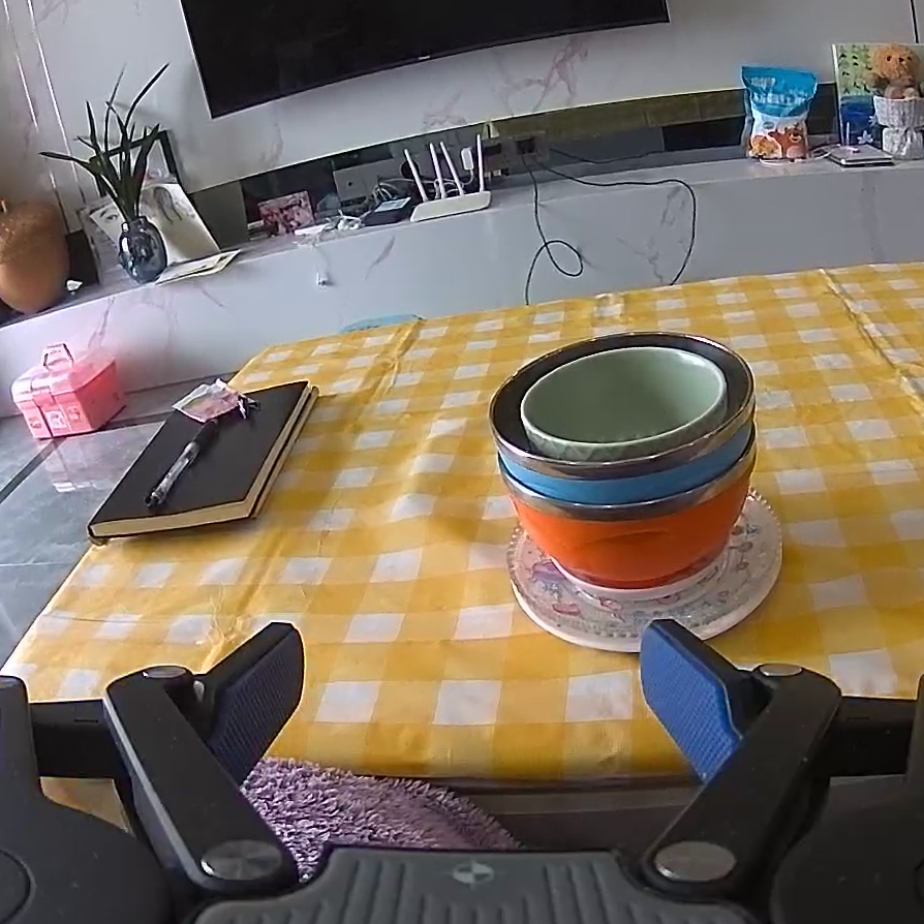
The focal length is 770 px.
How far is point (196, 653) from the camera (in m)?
0.412
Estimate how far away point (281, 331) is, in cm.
191.2
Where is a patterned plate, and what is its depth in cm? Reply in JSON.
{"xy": [716, 599], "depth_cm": 35.0}
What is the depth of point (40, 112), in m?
1.914
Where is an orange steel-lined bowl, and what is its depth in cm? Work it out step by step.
Position in the image: (642, 548)
Edges: (529, 535), (737, 516)
Size in pixels = sqrt((737 - 529)^2 + (535 - 516)^2) = 209 px
Physical size: about 9.7 cm
Distance from the camera = focal length * physical size / size in pixels = 770 * 9.7 / 209 = 35.7 cm
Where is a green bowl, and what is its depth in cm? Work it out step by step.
Position in the image: (624, 403)
Edges: (521, 420), (726, 386)
Size in pixels = sqrt((726 - 521)^2 + (420 - 386)^2) = 208 px
Physical size: about 9.7 cm
Distance from the camera = focal length * physical size / size in pixels = 770 * 9.7 / 208 = 35.9 cm
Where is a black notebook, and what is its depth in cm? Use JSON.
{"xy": [222, 487], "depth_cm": 53.5}
